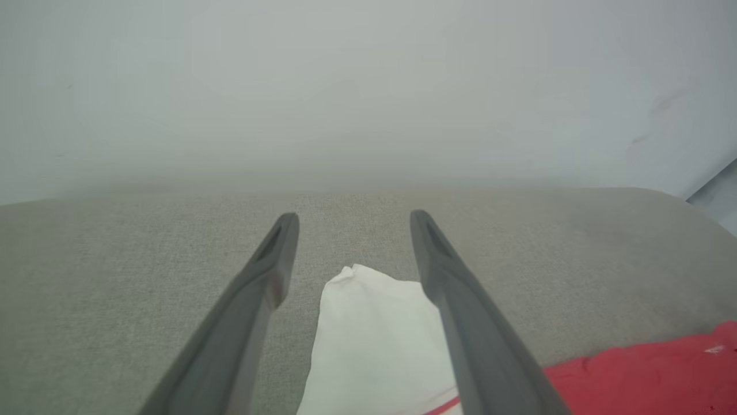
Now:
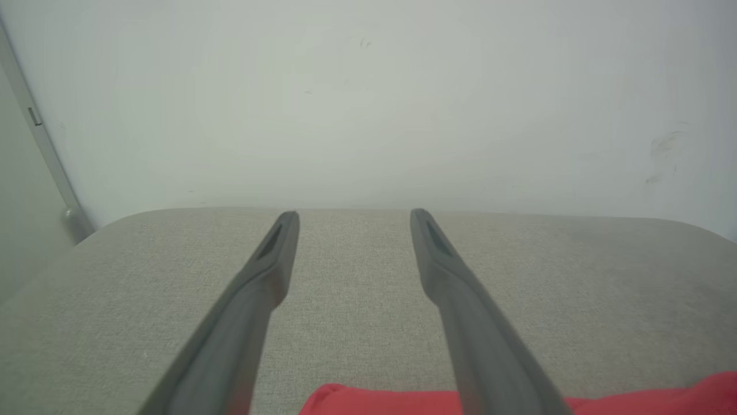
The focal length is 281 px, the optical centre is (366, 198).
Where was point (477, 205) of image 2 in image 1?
[460, 172]
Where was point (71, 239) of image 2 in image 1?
out of view
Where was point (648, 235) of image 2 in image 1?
[658, 226]
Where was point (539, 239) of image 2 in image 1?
[557, 245]
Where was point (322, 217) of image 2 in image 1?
[263, 222]
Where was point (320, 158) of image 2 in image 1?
[258, 113]
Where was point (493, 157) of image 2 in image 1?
[488, 115]
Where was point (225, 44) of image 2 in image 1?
out of view
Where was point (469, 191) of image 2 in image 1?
[453, 156]
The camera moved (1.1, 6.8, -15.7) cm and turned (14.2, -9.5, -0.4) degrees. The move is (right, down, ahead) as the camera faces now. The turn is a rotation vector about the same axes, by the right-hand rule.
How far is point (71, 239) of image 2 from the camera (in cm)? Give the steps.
In image 1: out of view, so can't triangulate
Estimated depth ≈ 63.8 cm
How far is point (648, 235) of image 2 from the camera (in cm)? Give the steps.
In image 1: (658, 226)
Lens distortion: too large to triangulate
Estimated depth ≈ 45.1 cm
